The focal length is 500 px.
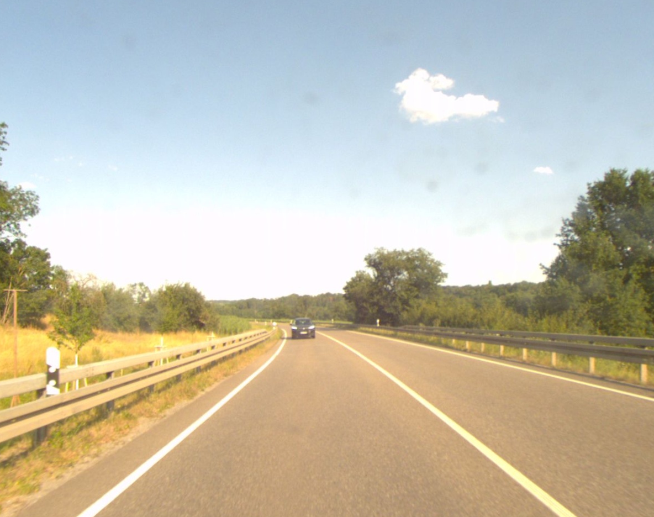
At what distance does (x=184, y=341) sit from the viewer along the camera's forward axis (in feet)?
173

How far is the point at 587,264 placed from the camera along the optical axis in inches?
1400

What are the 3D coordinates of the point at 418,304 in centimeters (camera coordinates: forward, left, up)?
(5218, -952, -498)

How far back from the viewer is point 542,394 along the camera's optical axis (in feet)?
32.3

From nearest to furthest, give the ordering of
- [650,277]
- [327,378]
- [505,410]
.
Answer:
[505,410] → [327,378] → [650,277]

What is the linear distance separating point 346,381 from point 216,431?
592 cm

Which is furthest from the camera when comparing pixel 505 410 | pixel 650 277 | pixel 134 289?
pixel 134 289

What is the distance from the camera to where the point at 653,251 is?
47.5m

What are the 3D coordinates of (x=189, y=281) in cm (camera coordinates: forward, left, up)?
(6260, 1722, -311)

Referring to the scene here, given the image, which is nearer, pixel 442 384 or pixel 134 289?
pixel 442 384

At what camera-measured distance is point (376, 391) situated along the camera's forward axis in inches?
425

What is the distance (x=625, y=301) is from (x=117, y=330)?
5065 centimetres

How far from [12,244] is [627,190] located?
60.4 metres

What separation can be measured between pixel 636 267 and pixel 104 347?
47.5m

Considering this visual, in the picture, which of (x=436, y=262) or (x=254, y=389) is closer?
(x=254, y=389)

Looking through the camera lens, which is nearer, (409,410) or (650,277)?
(409,410)

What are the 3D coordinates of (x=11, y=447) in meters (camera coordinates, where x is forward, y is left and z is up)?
(4.81, 3.18, -1.90)

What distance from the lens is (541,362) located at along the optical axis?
16305 mm

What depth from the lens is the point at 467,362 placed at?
17028mm

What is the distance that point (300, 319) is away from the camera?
40.1 m

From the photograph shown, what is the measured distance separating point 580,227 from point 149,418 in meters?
51.6

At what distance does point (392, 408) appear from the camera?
29.0 feet

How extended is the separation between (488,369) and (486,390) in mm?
4471
